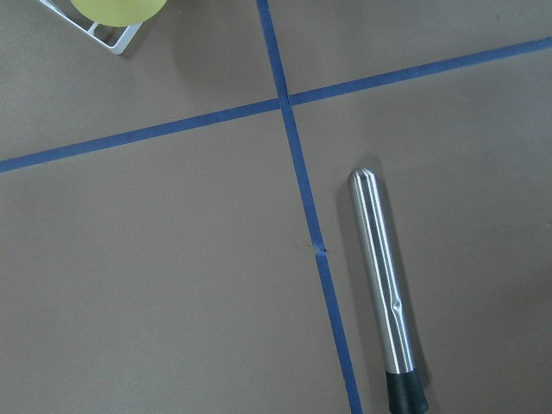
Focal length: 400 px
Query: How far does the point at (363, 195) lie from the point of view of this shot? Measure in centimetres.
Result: 35 centimetres
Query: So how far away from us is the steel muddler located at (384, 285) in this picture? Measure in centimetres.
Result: 34 centimetres
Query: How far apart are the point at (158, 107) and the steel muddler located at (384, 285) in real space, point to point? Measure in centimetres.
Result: 25 centimetres
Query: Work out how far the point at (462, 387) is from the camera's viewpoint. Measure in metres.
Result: 0.36 metres
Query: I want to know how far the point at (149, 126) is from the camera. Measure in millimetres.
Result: 361 millimetres
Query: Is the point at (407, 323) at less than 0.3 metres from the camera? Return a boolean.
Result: False
